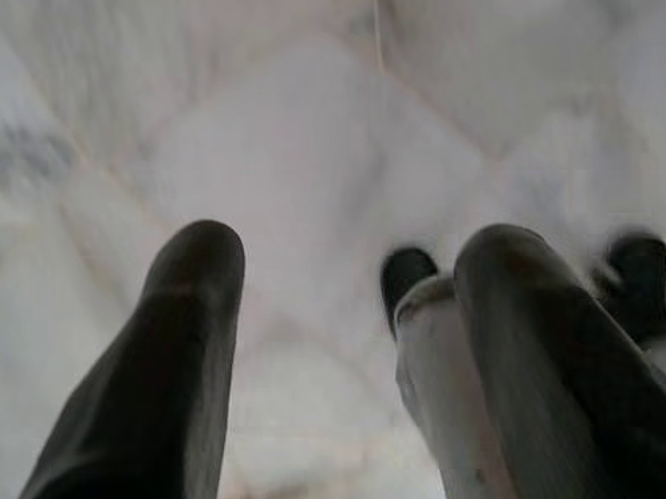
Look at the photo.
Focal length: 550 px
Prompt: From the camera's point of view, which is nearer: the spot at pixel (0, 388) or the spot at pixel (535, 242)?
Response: The spot at pixel (535, 242)

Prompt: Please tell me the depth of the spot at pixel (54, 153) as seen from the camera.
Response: About 62.6 centimetres

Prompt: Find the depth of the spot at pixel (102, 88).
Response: About 61.7 centimetres

